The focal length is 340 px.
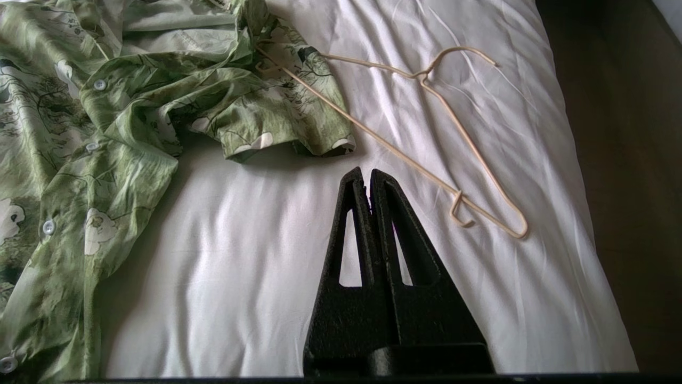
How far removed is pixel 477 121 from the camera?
404mm

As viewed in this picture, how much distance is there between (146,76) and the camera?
0.403 meters

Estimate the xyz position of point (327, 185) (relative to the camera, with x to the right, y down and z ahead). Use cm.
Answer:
(-1.5, -0.8, 35.2)

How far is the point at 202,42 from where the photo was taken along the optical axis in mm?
477

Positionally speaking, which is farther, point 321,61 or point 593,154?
point 593,154

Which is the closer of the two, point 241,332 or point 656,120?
point 241,332

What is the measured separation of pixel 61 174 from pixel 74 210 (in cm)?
5.1

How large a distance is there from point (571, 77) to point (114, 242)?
1.747m

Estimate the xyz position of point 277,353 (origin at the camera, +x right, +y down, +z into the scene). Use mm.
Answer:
(-51, 126, 269)

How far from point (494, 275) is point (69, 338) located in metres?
0.357

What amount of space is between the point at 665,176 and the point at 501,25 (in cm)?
112.9

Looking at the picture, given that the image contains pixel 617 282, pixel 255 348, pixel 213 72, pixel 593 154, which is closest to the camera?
pixel 255 348

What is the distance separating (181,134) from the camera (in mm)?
381

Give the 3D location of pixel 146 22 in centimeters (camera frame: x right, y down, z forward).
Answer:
(-27.7, -24.3, 47.8)

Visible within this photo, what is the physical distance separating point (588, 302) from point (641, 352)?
883 mm

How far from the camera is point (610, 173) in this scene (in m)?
1.176

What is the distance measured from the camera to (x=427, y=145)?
37.5cm

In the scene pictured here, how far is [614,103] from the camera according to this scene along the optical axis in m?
1.367

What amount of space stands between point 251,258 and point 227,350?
77mm

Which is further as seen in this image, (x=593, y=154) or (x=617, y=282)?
(x=593, y=154)

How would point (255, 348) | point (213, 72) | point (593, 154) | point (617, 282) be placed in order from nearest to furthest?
point (255, 348) → point (213, 72) → point (617, 282) → point (593, 154)

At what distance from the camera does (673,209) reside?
1.100 metres

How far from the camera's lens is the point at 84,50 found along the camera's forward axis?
442 millimetres
